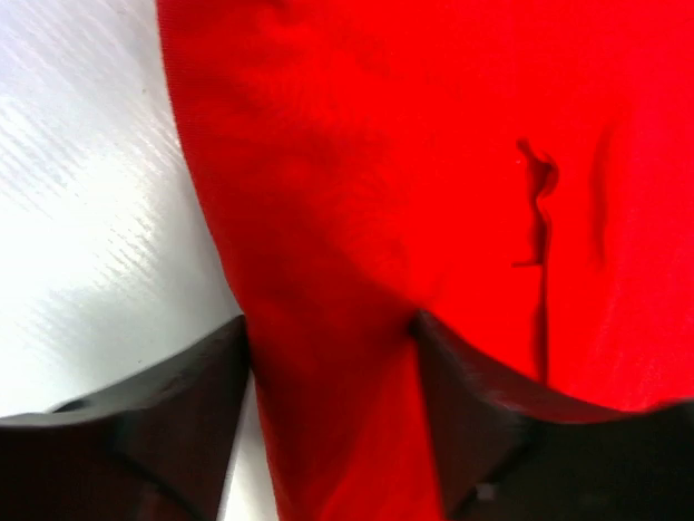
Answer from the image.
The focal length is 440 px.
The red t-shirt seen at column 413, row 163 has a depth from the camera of 13.3 centimeters.
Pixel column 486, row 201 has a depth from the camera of 14.8 centimeters.
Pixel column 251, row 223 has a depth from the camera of 12.4 centimeters.
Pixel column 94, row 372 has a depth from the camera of 14.4 centimeters.
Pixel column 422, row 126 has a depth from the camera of 13.1 centimeters.
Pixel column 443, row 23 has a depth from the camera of 12.5 centimeters.
